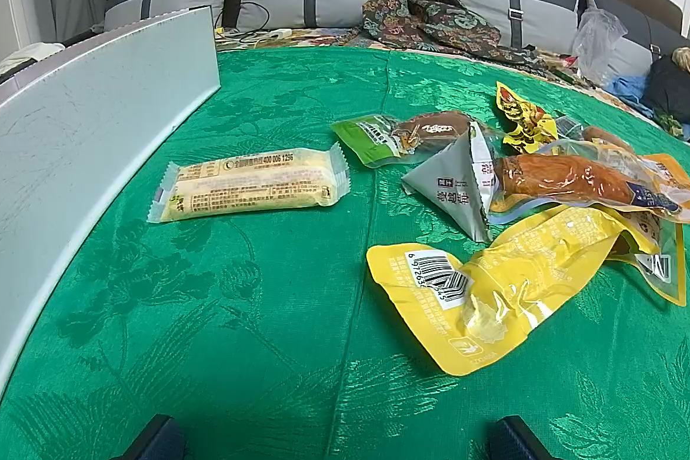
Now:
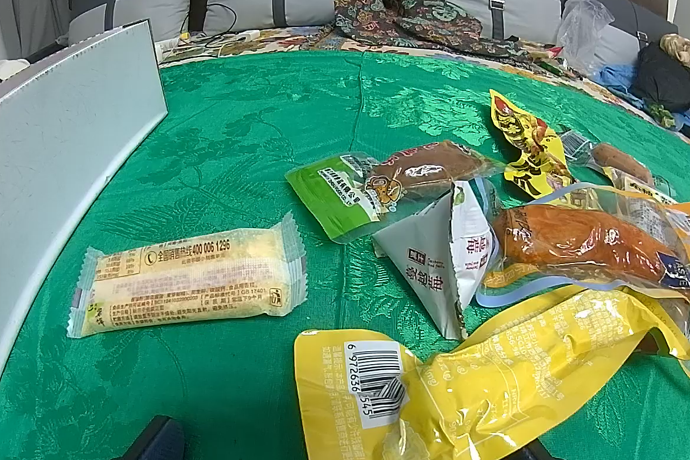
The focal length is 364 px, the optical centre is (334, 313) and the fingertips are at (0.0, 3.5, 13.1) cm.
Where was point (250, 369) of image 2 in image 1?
[304, 239]
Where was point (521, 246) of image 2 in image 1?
[516, 181]
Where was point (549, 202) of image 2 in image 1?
[536, 152]
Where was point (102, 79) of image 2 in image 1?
[175, 47]
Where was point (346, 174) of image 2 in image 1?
[377, 125]
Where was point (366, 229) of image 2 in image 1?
[390, 160]
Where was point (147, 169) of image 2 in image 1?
[209, 123]
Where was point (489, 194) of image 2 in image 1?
[490, 150]
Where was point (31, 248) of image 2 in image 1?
[100, 179]
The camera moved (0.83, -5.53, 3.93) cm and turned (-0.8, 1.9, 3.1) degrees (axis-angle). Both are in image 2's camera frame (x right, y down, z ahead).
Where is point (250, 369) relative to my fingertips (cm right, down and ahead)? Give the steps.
Same point in image 1: (304, 239)
Lens distortion: small
Without the rotation = (304, 239) rotated by (0.8, -1.9, -3.1) degrees = (288, 235)
Shift in y = 235 - 369 = -134 px
Pixels from centre = 235 - 313 = -78 px
Depth = (focal length * move down - pixels from centre * move ahead) / shift = (364 * (-5.53) - (-78) * 3.93) / (-134) = (-2012.92 - (-306.54)) / (-134) = -1706.38 / (-134) = 12.7 cm
Right of the camera = (x - centre x) * depth / focal length = (250 - 334) * 12.7 / 364 = -2.9 cm
Down from the camera = (y - centre y) * depth / focal length = (369 - 313) * 12.7 / 364 = 2.0 cm
Offset = (right, down, depth) - fingertips = (-2.9, 2.0, 12.7) - (0.0, 3.5, 13.1) = (-2.9, -1.5, -0.4) cm
Between the fingers? maybe
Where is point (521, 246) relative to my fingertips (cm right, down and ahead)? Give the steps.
Same point in image 1: (516, 181)
Lens distortion: too large to triangulate
Depth ~ 14.0 cm
Right of the camera ~ 8.1 cm
Down from the camera ~ -2.9 cm
Offset = (right, down, depth) - fingertips = (8.1, -2.9, 14.0) - (0.0, 3.5, 13.1) = (8.1, -6.4, 0.9) cm
Between the fingers? no
